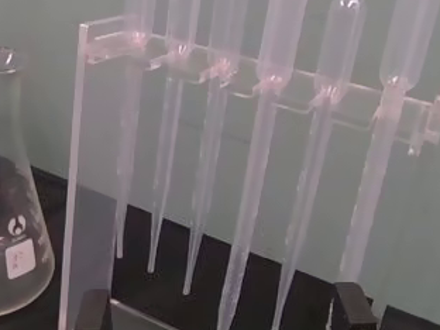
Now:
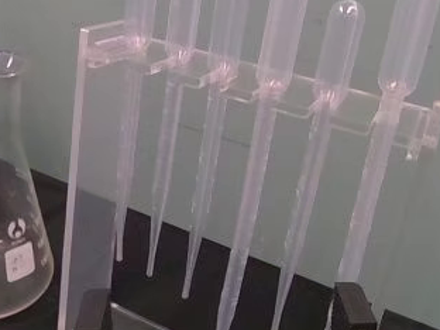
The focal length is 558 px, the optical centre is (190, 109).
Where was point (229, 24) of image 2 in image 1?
[229, 19]
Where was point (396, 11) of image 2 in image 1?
[398, 5]
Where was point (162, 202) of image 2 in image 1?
[163, 199]
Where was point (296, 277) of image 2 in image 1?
[297, 273]
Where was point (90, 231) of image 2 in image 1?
[91, 228]
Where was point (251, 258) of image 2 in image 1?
[252, 255]
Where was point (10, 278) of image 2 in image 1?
[11, 275]
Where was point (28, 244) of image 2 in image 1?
[29, 241]
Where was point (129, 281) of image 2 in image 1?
[129, 278]
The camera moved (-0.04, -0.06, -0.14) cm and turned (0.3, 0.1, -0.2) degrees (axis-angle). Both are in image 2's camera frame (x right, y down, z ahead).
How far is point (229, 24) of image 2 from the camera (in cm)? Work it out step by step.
In image 1: (229, 19)
Lens distortion: small
Without the rotation = (229, 19) rotated by (-0.3, -0.1, 0.2) degrees = (228, 22)
Parallax in y = 22 - 24 = -2 px, too small to triangulate
Depth ≈ 22.4 cm
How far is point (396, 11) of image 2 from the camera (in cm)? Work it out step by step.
In image 1: (398, 5)
Lens distortion: small
Without the rotation = (398, 5) rotated by (-0.3, -0.1, 0.2) degrees = (397, 9)
Parallax in y = 9 - 11 = -2 px, too small to triangulate
Depth ≈ 20.3 cm
